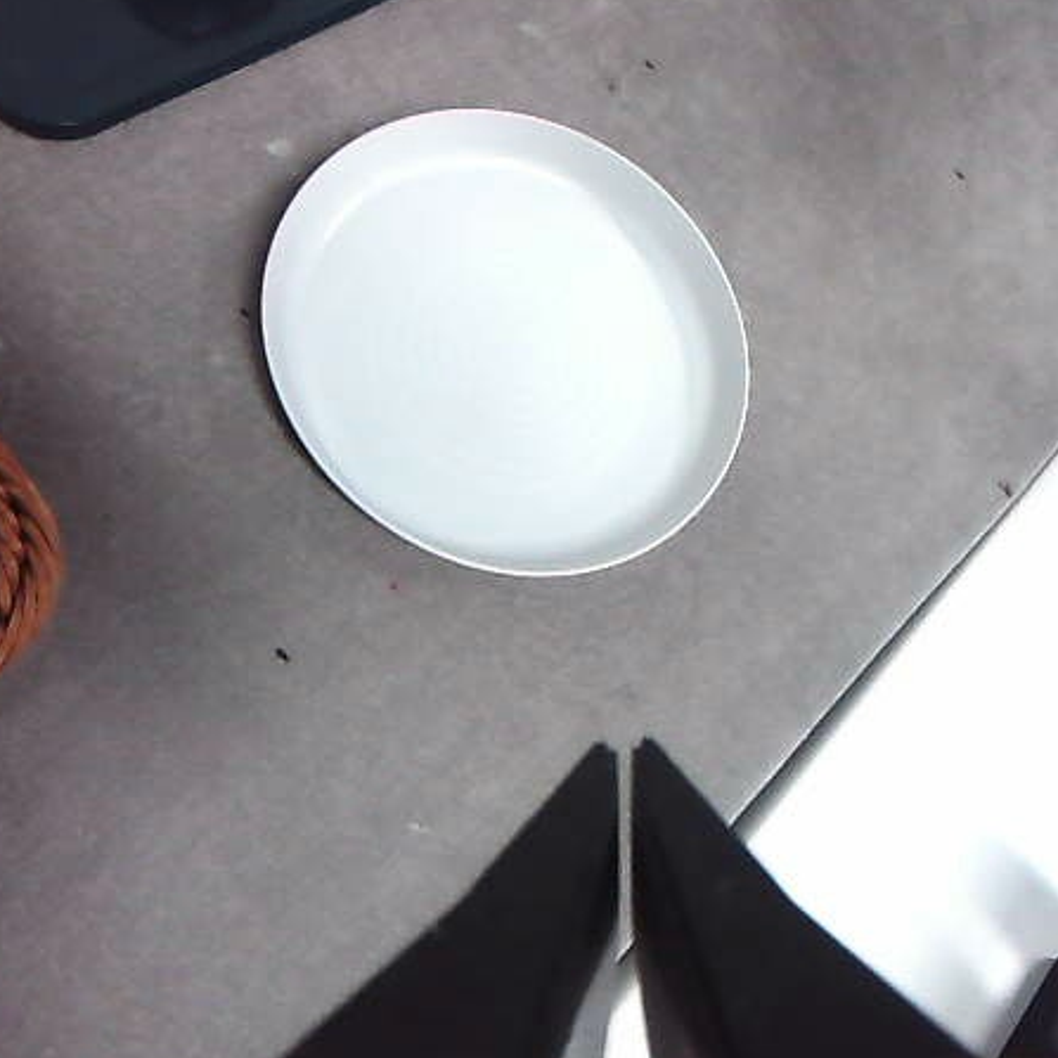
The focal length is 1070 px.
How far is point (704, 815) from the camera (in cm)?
10.2
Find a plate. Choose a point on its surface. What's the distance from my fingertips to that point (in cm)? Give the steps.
Where the fingertips would meet: pixel (635, 773), depth ≈ 12.3 cm
Plate: pixel (505, 330), depth ≈ 41.5 cm
Ahead = object depth − fingertip depth = 41.5 − 12.3 = 29.2 cm
Right of the fingertips ≈ -4.8 cm
Down from the fingertips ≈ -10.1 cm
Straight-line distance = √(ahead² + right² + down²) = √(29.2² + (-4.8)² + (-10.1)²) = 31.3 cm
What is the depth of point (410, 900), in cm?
35.2
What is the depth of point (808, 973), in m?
0.076
